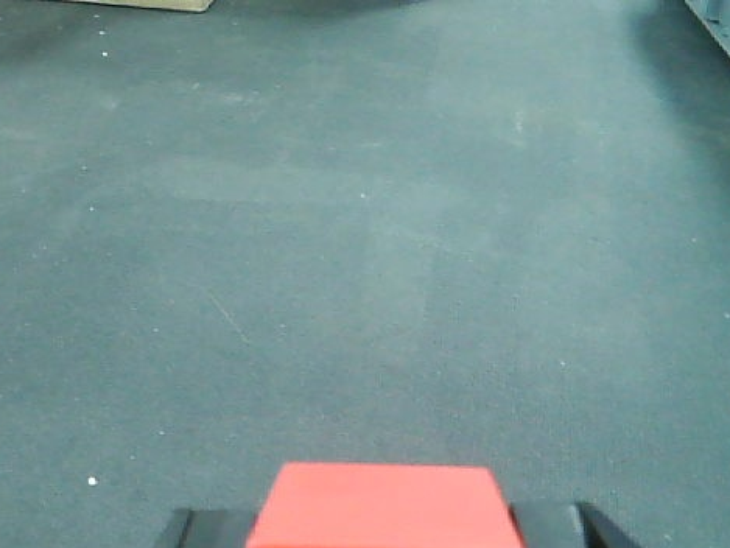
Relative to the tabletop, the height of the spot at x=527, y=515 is 22.8 cm.
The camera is 31.3 cm above the tabletop.
